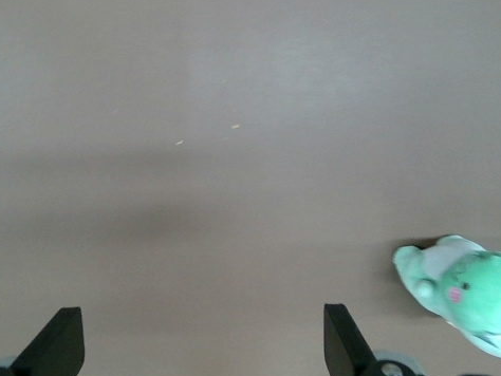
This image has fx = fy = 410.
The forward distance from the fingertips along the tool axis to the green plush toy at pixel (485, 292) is 249 millimetres.
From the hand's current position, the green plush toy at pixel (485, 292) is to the right.
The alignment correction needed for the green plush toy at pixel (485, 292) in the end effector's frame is 281 millimetres right and 104 millimetres down.
